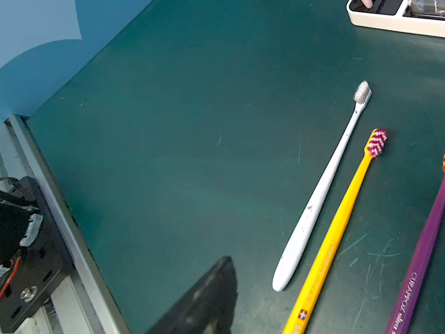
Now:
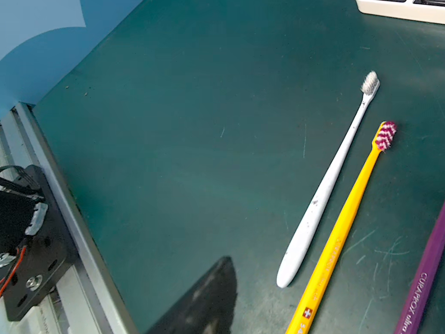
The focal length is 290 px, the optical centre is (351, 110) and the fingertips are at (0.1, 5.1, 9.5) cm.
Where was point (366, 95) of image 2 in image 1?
[358, 103]
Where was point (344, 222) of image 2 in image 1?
[338, 226]
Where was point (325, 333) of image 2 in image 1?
out of view
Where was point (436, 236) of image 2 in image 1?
[425, 238]
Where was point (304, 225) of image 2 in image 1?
[299, 230]
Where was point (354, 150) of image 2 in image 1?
[347, 156]
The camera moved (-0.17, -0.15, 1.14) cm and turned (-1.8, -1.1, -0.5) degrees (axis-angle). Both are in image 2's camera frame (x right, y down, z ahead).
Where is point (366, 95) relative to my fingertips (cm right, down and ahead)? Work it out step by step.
Same point in image 1: (358, 103)
Lens distortion: small
With the camera's turn undone = (358, 103) rotated by (1.8, 1.1, 0.5) degrees = (364, 94)
Shift in x = 364 - 366 = -2 px, too small to triangulate
Depth: about 28.1 cm
Right of the camera = (x - centre x) * depth / focal length = (366 - 351) * 28.1 / 290 = 1.5 cm
Down from the camera = (y - centre y) * depth / focal length = (95 - 110) * 28.1 / 290 = -1.5 cm
Offset = (right, down, depth) - fingertips = (1.5, -1.5, 28.1) - (0.1, 5.1, 9.5) = (1.4, -6.6, 18.6) cm
Would closing now pinch that exact spot? no
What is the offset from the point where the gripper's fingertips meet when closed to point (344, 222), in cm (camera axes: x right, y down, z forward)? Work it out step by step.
Same point in image 1: (338, 226)
Lens distortion: small
With the camera's turn undone = (338, 226) rotated by (1.8, 1.1, 0.5) degrees = (343, 215)
Shift in y = 215 - 222 = -7 px, too small to triangulate
Depth: about 22.7 cm
Right of the camera: about -0.5 cm
Down from the camera: about 8.2 cm
Offset = (right, down, depth) - fingertips = (-0.5, 8.2, 22.7) - (0.1, 5.1, 9.5) = (-0.6, 3.1, 13.2) cm
Would closing now pinch that exact spot? no
